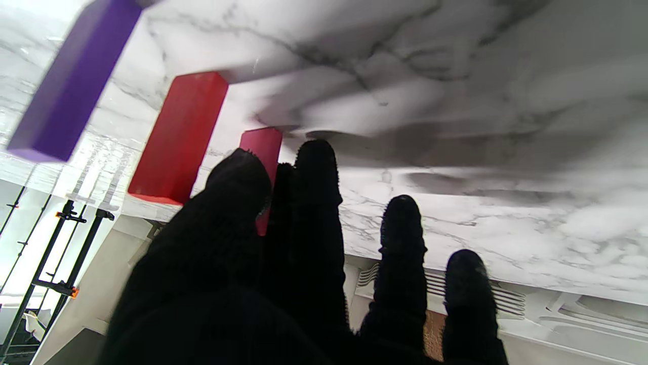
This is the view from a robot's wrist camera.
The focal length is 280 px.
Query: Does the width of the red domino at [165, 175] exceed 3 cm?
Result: no
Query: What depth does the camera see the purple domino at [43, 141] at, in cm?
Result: It's about 5.4 cm away.
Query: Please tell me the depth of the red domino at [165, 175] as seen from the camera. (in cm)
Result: The depth is 7.7 cm.
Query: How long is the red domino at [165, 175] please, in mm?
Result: I'd say 43 mm.
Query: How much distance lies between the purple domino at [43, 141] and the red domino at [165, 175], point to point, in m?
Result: Straight line: 0.026 m.
